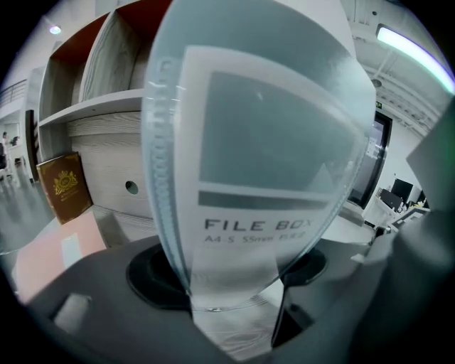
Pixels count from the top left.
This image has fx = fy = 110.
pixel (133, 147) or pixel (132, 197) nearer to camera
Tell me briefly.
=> It looks like pixel (133, 147) is nearer.
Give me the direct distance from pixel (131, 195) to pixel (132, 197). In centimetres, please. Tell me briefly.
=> ~1.1 cm
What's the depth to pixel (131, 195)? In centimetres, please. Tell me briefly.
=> 27.3 cm from the camera.
